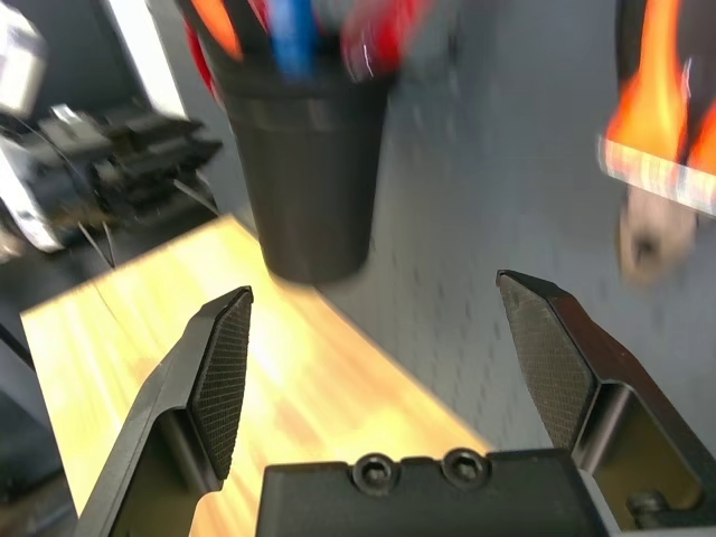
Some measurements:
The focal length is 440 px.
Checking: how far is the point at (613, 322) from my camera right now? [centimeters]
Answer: About 23.9 centimetres
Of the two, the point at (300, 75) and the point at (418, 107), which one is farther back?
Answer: The point at (418, 107)
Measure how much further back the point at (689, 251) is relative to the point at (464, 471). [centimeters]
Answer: About 12.8 centimetres
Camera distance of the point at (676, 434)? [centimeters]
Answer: About 6.9 centimetres
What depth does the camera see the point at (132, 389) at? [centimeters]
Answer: About 44.5 centimetres
